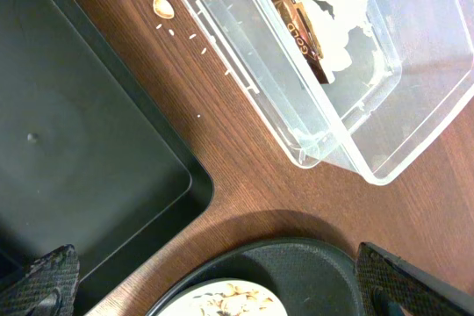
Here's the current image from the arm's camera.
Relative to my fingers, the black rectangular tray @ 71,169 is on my left.
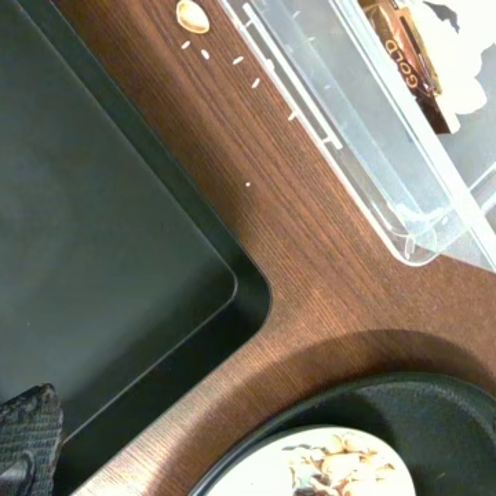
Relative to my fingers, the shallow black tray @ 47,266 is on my left.
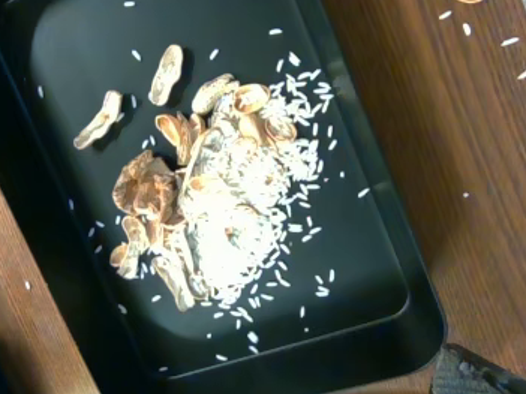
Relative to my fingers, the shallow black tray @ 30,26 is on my left.
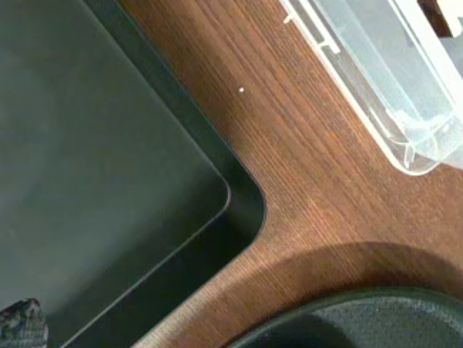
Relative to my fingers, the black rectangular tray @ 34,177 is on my left.
